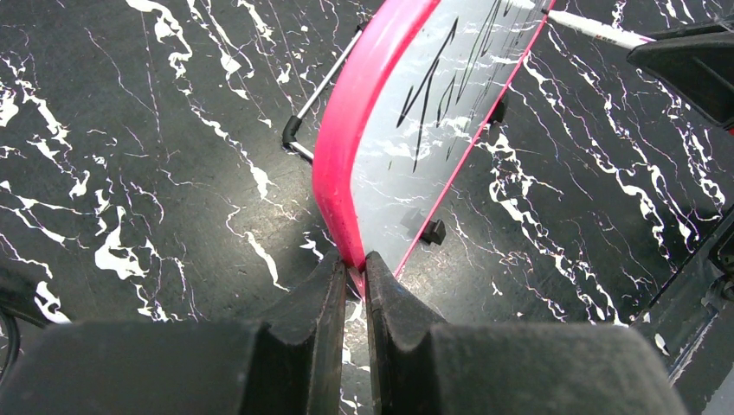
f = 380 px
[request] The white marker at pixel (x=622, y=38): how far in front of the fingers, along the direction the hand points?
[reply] 19 centimetres.
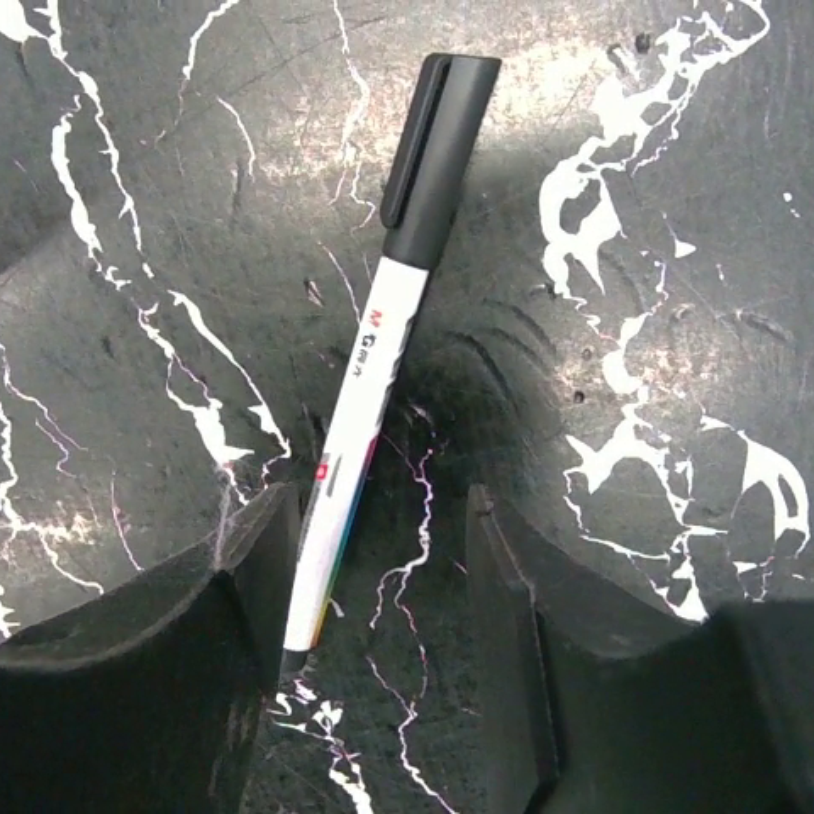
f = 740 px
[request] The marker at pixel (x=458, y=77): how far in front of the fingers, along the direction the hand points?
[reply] 5 centimetres.
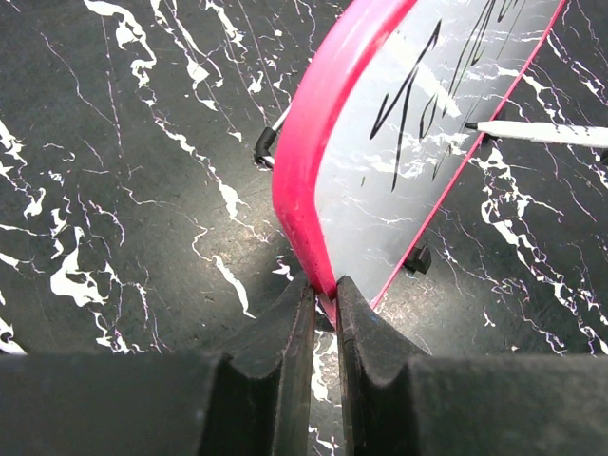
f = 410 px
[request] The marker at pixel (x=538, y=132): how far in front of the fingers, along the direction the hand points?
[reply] 10 centimetres.
